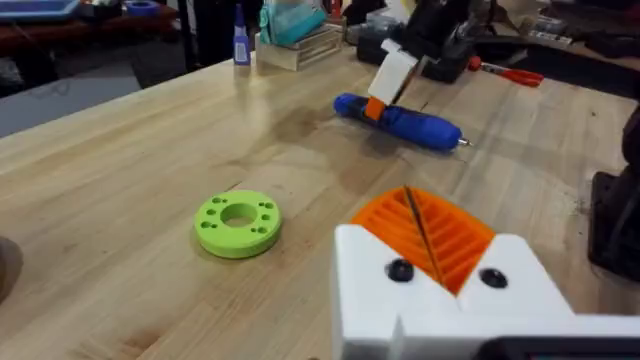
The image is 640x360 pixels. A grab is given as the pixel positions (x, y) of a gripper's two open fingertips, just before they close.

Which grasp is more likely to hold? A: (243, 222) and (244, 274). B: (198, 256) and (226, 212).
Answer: A

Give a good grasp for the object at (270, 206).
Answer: [[180, 240], [244, 224]]

